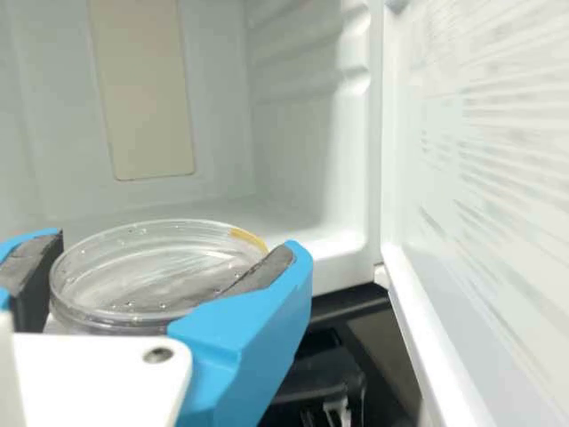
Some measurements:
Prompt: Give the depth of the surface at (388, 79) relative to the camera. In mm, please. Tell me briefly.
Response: Estimated at 303 millimeters.

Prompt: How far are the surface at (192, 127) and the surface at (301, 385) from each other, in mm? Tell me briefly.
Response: 348 millimeters or so.

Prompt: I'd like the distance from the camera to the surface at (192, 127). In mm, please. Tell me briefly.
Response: Somewhere near 518 millimeters.

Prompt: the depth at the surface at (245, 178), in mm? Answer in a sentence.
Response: Its depth is about 554 millimeters.

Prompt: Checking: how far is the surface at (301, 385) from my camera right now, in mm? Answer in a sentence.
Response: The depth is 306 millimeters.

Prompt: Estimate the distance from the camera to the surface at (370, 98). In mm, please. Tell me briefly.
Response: 314 millimeters, roughly.

